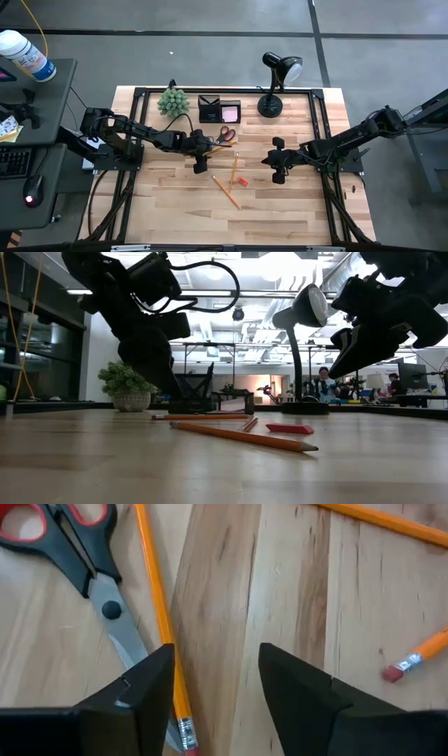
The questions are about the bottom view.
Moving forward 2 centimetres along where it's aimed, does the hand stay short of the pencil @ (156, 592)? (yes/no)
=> yes
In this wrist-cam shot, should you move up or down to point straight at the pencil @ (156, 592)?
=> up
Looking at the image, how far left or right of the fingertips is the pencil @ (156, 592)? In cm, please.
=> 3.3 left
